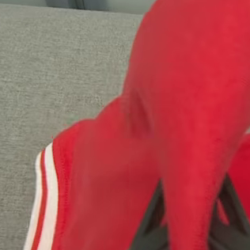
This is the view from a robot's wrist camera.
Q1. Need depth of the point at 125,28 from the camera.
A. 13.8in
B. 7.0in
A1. A

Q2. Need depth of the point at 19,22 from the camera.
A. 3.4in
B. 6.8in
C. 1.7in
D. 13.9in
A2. D

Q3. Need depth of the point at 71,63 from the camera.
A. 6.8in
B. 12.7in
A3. B

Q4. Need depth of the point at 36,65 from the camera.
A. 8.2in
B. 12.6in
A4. B

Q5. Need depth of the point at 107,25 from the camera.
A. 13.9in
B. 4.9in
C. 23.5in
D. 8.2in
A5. A

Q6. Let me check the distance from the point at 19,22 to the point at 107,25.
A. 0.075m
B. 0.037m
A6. A

